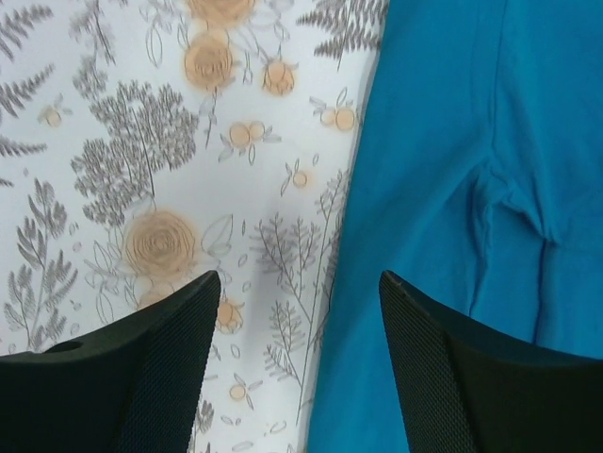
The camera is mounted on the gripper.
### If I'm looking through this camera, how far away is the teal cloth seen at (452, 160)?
~8.4 in

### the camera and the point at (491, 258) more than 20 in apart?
no

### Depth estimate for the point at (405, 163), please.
~8.4 in

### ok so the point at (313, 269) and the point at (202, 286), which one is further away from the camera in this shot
the point at (313, 269)

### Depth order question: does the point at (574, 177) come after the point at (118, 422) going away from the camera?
yes

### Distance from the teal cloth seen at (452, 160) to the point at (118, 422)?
~8.0 in

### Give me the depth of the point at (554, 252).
~8.6 in

